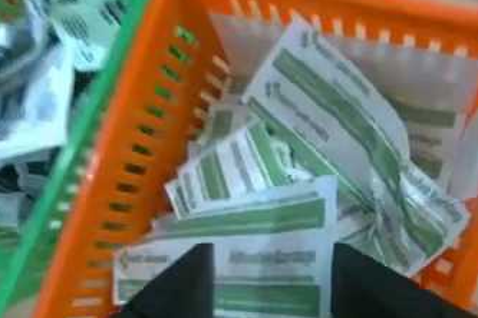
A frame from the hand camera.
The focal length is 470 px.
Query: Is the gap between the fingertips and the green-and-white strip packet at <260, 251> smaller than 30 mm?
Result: Yes
